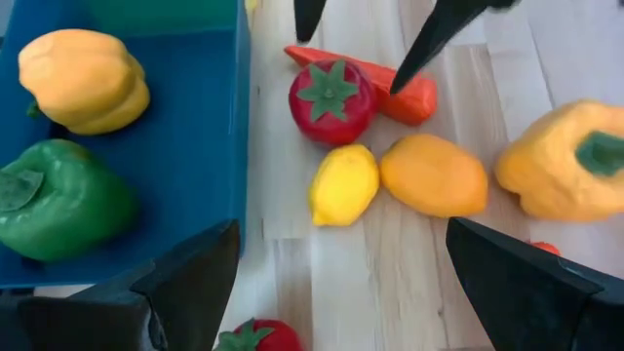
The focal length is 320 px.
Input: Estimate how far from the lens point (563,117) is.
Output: approx. 199 mm
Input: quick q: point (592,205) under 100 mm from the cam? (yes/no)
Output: no
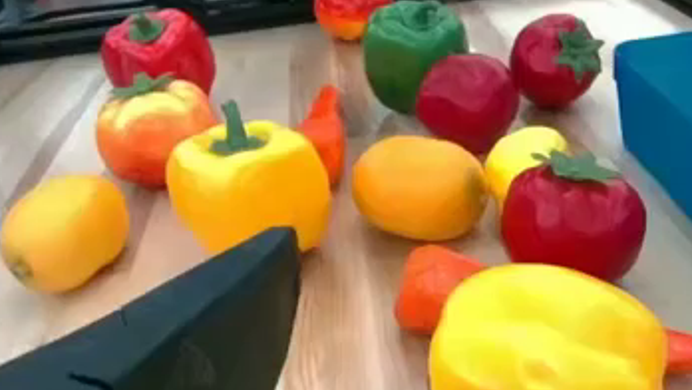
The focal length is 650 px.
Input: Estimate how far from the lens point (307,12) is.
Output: approx. 728 mm
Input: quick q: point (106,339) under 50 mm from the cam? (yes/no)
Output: no
